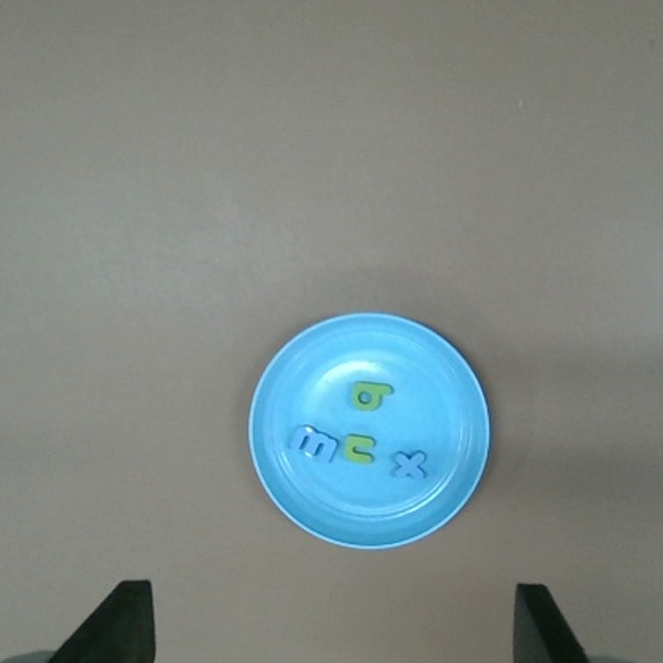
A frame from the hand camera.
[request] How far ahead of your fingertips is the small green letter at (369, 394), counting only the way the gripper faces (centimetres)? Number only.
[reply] 36.6
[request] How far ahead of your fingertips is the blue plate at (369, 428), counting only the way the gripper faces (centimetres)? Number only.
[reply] 36.7
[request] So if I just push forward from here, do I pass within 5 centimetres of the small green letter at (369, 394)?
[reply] yep
